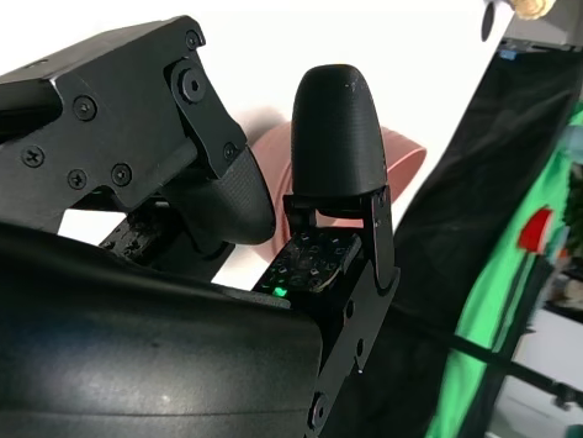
Prompt: Pick the nearer of pixel (279, 95) and pixel (574, 279).
Response: Pixel (279, 95)

Prompt: Which one is farther, camera-wise: pixel (441, 338) or pixel (343, 11)?
Response: Pixel (441, 338)

Prompt: Q: distance between pixel (510, 116) and pixel (279, 95)?
Response: Approximately 66.8 cm

Prompt: How much distance separates the camera from pixel (481, 276)?
Response: Approximately 88.1 cm

Prompt: camera to pixel (266, 138) distance pls
Response: Approximately 34.4 cm

Prompt: How far does the camera sit from pixel (510, 116)?
Response: Approximately 87.7 cm

